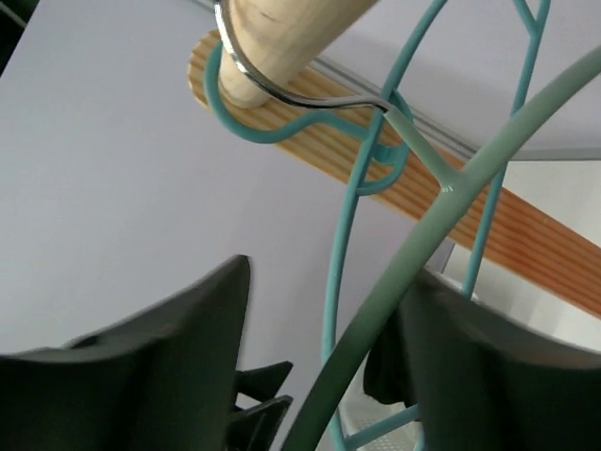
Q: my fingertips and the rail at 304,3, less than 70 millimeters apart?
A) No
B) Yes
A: A) No
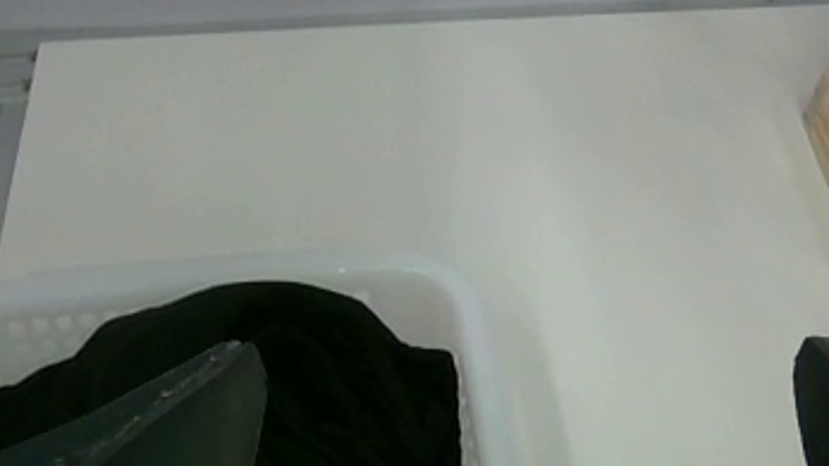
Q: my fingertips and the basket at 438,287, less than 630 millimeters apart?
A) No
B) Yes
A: B) Yes
